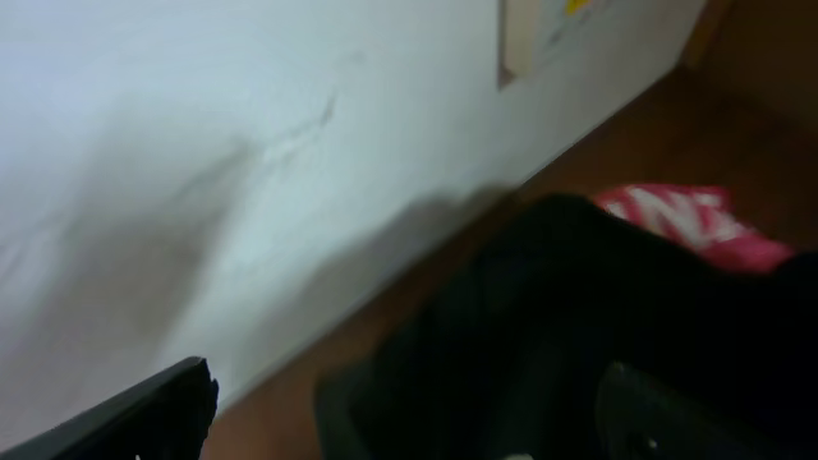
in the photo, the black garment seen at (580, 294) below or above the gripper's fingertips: above
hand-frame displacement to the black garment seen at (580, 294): right by 7.3 centimetres; down by 2.5 centimetres; forward by 7.4 centimetres
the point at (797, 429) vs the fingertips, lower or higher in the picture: lower
